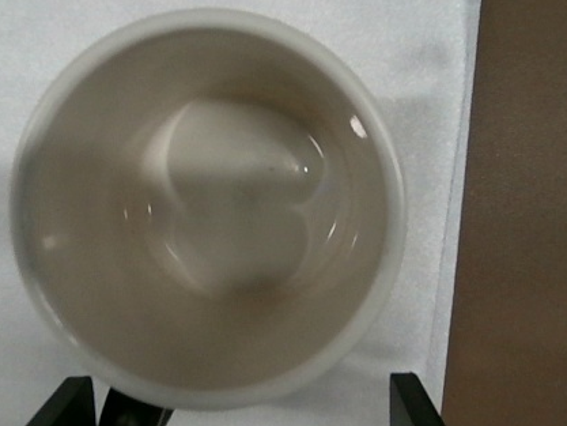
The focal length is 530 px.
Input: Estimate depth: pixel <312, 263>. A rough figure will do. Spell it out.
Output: twenty centimetres
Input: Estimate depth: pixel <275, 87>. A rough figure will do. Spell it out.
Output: nineteen centimetres
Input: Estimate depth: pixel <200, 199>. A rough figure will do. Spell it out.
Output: twenty centimetres
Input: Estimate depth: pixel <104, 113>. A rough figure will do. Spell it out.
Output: seventeen centimetres
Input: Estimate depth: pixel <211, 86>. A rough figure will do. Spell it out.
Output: nineteen centimetres
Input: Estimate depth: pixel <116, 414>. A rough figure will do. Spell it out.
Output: sixteen centimetres
